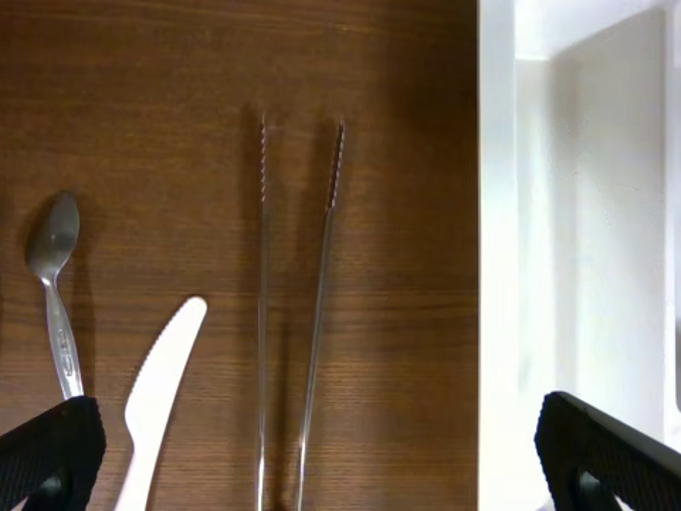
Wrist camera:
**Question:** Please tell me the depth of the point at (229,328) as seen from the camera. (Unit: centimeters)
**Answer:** Approximately 24.0 cm.

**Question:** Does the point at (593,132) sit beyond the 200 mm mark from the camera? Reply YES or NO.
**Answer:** YES

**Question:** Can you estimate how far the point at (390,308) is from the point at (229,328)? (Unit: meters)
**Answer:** The distance is about 0.087 m.

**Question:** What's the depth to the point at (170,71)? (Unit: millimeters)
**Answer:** The camera is 238 mm from the point at (170,71).

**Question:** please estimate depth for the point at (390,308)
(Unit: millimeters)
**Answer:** Looks like 251 mm.

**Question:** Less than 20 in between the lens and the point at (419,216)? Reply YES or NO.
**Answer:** YES

